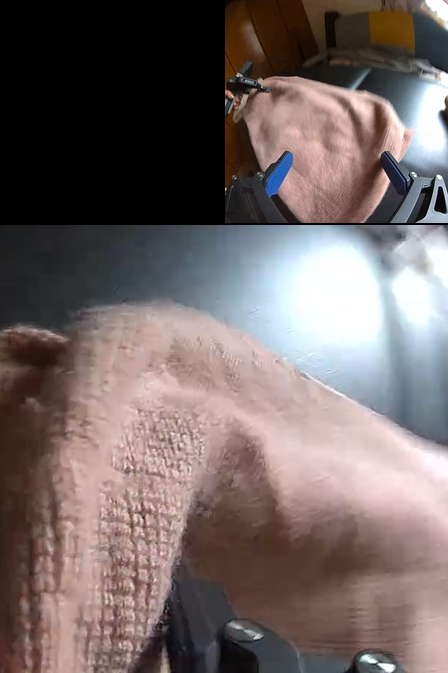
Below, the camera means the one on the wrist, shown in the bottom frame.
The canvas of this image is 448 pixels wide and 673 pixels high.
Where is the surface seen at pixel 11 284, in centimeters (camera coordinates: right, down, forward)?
(-9.2, -7.4, 17.7)

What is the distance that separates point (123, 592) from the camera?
88 mm

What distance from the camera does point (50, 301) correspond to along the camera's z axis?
0.186 m

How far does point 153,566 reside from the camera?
94 mm

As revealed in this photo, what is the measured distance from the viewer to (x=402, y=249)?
615 millimetres

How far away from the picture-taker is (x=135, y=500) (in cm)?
9.6

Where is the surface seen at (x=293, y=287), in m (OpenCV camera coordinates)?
(0.052, -0.110, 0.300)

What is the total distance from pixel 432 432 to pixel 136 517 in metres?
0.349

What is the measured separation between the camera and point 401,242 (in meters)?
0.621

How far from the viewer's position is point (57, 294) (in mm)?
189

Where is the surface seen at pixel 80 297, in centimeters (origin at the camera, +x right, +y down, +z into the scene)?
(-6.5, -7.1, 19.6)

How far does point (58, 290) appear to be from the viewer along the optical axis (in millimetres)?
190

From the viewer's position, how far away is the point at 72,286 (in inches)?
7.68
